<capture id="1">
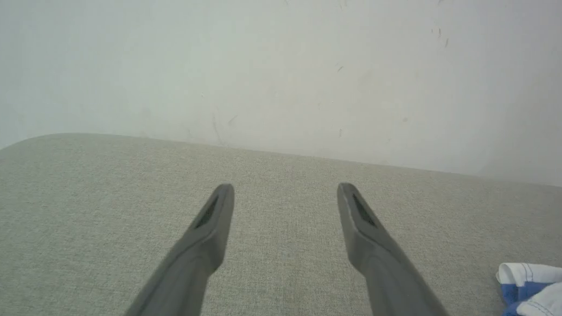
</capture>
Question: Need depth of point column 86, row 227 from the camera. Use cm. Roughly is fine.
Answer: About 25 cm

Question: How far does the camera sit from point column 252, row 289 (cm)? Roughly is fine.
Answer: About 20 cm

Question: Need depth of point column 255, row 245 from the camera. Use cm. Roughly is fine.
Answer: About 24 cm

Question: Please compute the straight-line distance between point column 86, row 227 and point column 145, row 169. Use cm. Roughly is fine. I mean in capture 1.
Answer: About 11 cm

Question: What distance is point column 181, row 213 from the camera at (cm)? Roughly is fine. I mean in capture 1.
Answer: About 27 cm

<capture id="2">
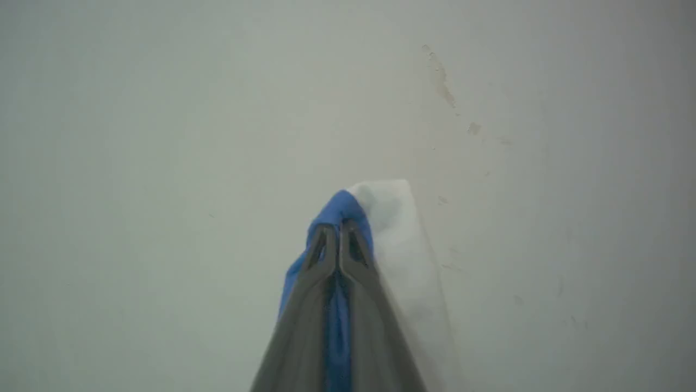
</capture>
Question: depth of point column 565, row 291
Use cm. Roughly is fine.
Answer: About 36 cm

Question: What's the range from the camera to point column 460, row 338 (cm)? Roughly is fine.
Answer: About 37 cm

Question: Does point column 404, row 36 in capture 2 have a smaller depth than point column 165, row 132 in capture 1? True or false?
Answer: True

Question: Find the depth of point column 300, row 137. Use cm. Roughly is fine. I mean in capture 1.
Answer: About 57 cm

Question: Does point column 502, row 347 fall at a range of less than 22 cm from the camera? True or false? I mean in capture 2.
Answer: False

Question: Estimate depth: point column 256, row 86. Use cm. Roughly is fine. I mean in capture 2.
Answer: About 23 cm

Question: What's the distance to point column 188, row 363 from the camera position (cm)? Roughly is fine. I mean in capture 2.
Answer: About 40 cm

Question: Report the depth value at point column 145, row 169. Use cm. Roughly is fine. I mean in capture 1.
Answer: About 35 cm

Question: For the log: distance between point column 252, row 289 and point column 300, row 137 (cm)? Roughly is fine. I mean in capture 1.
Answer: About 40 cm

